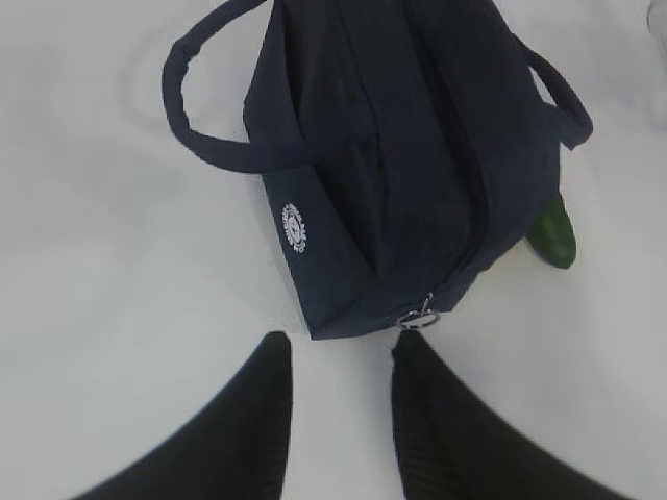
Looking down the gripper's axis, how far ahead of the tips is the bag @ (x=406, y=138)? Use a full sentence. The along-axis distance from the fingertips to the bag @ (x=406, y=138) works out to 0.14 m.
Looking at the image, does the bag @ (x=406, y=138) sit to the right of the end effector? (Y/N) Y.
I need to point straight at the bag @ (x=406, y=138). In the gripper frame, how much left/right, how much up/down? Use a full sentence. The sideways and vertical offset from the gripper's axis to the bag @ (x=406, y=138) is 0.03 m to the right and 0.03 m up.
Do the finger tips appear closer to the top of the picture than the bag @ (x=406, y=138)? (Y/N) N.
